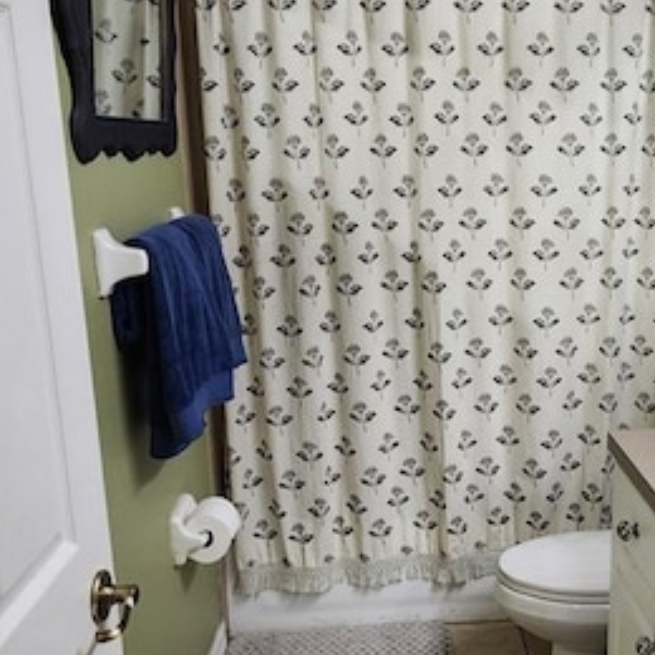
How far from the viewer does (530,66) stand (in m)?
2.26

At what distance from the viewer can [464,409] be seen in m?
2.45

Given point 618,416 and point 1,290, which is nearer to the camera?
point 1,290

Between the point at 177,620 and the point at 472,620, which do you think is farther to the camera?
the point at 472,620

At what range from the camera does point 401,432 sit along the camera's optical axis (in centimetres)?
249

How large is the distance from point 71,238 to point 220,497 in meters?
1.39

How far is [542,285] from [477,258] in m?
0.20

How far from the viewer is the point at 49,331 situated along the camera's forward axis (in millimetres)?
1004

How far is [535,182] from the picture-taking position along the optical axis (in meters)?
2.31

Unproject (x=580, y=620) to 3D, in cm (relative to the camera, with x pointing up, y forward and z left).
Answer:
(-70, 194, -61)

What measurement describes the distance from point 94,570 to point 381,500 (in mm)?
1505

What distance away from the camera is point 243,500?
8.40 feet

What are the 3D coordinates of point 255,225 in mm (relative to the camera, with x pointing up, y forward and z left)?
(264, 2368, 170)

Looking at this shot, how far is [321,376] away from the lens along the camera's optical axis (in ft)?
8.05

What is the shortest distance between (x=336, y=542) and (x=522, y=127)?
131 cm

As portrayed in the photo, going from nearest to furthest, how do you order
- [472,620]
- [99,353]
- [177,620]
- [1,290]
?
[1,290], [99,353], [177,620], [472,620]

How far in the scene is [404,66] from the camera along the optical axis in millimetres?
2284

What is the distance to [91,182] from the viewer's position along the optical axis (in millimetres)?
1675

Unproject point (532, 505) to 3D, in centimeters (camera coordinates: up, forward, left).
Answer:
(-54, 249, -62)

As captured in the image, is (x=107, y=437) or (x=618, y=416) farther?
(x=618, y=416)

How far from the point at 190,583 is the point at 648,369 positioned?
1.39 m

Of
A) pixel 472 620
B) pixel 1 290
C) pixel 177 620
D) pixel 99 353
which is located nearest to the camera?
pixel 1 290

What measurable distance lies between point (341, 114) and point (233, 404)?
0.85 m
